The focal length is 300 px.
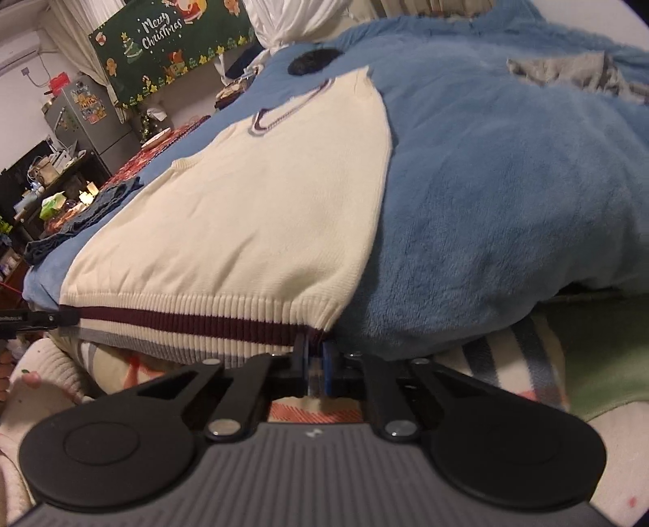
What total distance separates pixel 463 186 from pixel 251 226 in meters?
0.161

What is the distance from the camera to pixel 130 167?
1.388 metres

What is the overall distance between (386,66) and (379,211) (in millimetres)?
413

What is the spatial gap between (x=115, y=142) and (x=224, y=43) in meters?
1.544

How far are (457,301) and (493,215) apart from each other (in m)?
0.049

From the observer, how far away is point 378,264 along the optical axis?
0.543 feet

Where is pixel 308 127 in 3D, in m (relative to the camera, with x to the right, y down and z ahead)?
(-0.011, -0.190, 0.376)

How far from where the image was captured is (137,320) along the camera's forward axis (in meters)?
0.227

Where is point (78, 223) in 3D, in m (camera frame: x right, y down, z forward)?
(-0.460, -0.086, 0.443)

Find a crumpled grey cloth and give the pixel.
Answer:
(568, 69)

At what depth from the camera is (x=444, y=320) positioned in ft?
0.477

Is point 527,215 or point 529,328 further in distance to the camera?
point 529,328

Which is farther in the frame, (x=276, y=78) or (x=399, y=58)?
(x=276, y=78)

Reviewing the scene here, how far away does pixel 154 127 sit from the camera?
2474 millimetres

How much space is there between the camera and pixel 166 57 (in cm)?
181.0

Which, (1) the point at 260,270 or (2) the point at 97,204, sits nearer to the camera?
(1) the point at 260,270

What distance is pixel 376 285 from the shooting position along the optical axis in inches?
6.41

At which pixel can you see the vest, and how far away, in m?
(251, 227), 0.237 m

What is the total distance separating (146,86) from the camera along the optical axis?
202.8 cm
